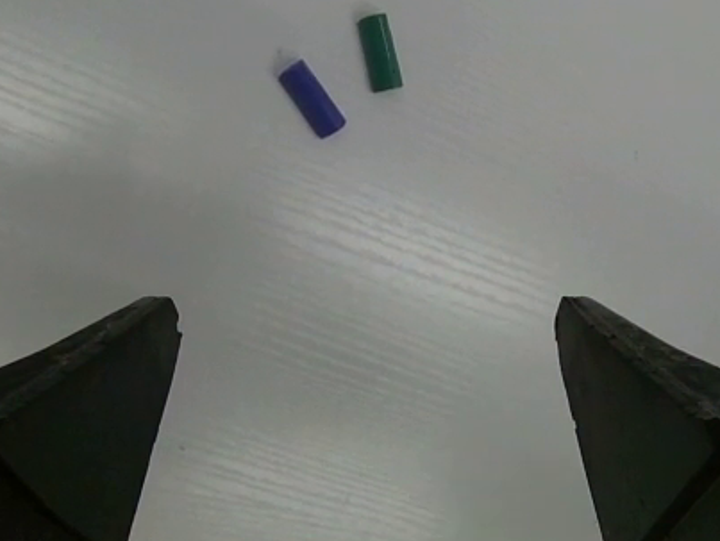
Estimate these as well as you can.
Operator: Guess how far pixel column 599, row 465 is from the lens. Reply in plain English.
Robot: Pixel column 599, row 465 has a depth from the camera of 123 mm.
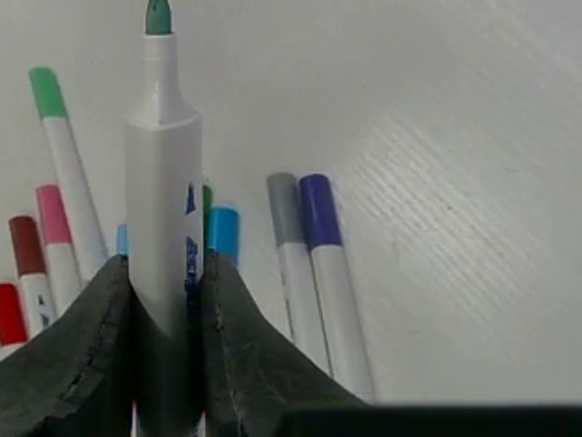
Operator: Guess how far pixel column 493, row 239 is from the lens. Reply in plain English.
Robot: Pixel column 493, row 239 has a depth from the camera of 282 mm.
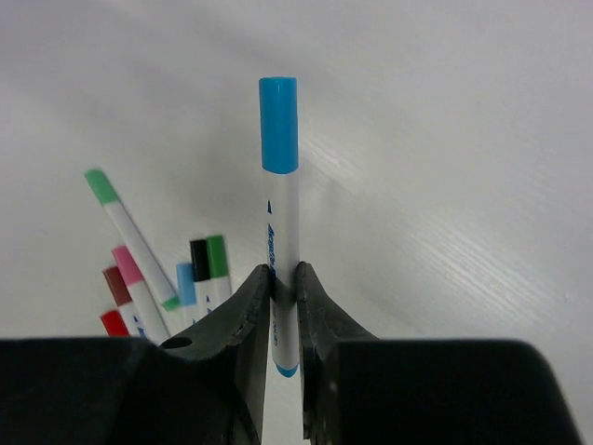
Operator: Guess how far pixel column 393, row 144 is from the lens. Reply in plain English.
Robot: Pixel column 393, row 144 has a depth from the camera of 246 mm.
